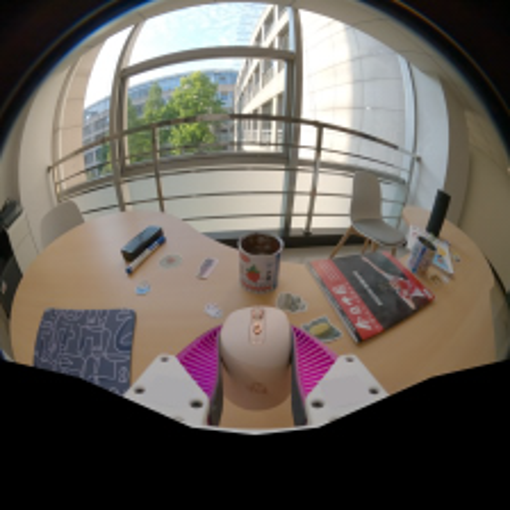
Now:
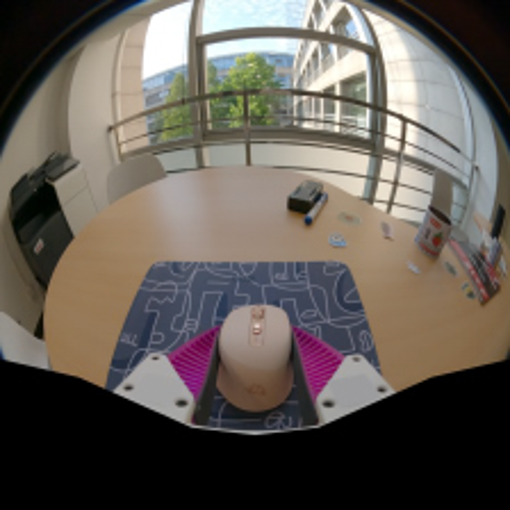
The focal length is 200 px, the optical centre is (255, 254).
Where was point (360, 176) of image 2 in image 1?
[276, 192]
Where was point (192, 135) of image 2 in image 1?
[113, 172]
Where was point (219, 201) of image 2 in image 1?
[88, 255]
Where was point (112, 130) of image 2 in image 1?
[51, 171]
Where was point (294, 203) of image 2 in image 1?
[125, 254]
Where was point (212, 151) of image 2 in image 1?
[131, 186]
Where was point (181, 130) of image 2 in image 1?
[103, 168]
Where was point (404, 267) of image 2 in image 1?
[199, 310]
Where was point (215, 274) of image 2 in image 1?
[66, 317]
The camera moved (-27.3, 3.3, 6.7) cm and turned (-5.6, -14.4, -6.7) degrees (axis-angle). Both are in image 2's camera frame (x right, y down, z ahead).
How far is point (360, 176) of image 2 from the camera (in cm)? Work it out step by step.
In image 1: (276, 192)
Lens distortion: too large to triangulate
Estimated depth ≈ 147.1 cm
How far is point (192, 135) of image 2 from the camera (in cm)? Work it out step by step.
In image 1: (113, 172)
Lens distortion: too large to triangulate
Estimated depth ≈ 143.3 cm
